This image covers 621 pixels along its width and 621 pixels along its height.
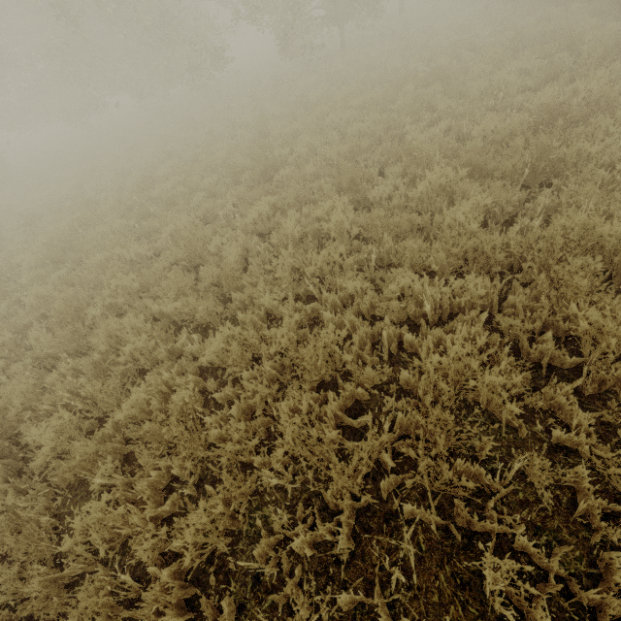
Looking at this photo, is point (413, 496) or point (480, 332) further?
point (480, 332)

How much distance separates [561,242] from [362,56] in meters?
16.0

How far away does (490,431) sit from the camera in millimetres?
2879

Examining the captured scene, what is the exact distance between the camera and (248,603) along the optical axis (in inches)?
98.7

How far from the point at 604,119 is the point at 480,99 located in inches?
119

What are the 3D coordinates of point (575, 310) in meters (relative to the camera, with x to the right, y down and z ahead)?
(2.40, 0.00, 2.80)

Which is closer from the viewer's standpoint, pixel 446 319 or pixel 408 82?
pixel 446 319

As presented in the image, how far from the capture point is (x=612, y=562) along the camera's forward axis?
79.1 inches

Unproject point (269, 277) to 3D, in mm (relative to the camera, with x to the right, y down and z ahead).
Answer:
(-627, -509, 4723)

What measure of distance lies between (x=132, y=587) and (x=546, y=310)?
464 centimetres

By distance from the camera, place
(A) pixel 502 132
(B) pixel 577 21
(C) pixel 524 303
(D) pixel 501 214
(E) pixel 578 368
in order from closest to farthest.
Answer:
(E) pixel 578 368 → (C) pixel 524 303 → (D) pixel 501 214 → (A) pixel 502 132 → (B) pixel 577 21

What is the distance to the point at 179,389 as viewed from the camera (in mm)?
3676

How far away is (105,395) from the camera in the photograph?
4.04m

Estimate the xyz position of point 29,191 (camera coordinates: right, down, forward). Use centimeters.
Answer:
(-1281, -542, 1416)

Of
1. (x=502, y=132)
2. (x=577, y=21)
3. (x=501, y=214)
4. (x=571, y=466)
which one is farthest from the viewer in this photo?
(x=577, y=21)

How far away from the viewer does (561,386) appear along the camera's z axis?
2793 millimetres

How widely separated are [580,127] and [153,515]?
780cm

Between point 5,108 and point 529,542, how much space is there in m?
34.9

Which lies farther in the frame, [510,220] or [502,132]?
[502,132]

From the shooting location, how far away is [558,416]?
9.20 feet

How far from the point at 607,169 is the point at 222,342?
249 inches

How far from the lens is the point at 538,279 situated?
3500mm

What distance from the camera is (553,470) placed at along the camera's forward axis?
2559 millimetres
